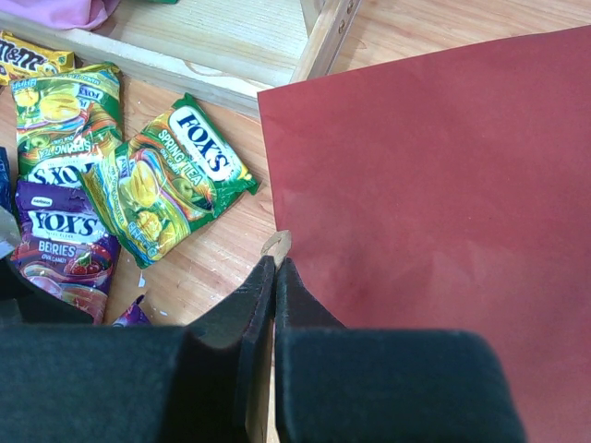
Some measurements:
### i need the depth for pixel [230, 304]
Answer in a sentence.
It's 92 millimeters away.

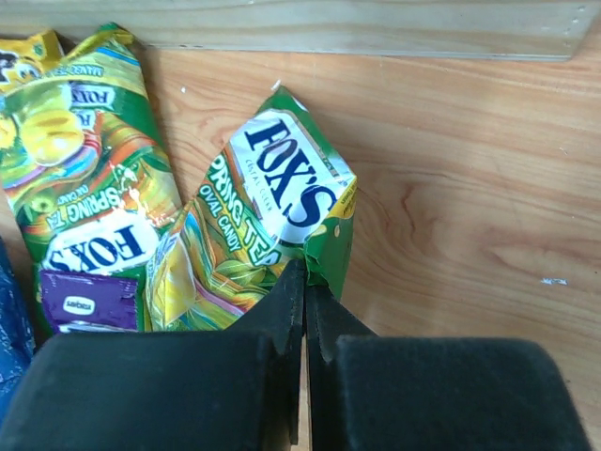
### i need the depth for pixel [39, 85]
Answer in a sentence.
It's 220 millimeters away.

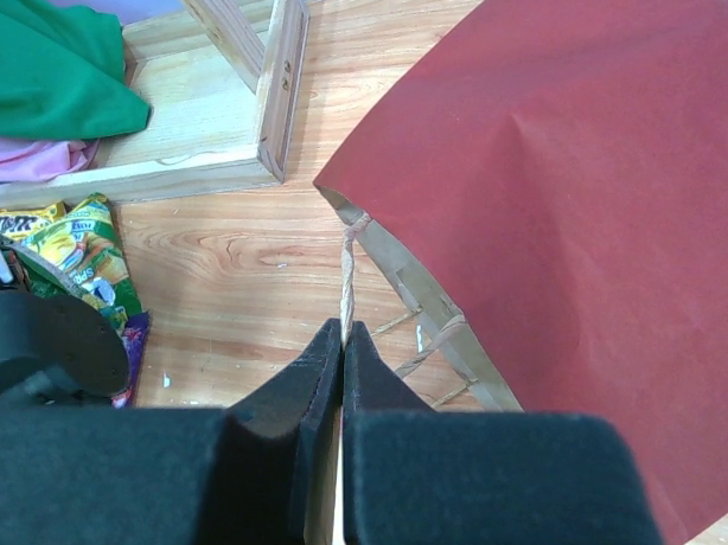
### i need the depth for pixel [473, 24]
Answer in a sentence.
It's 308 millimeters away.

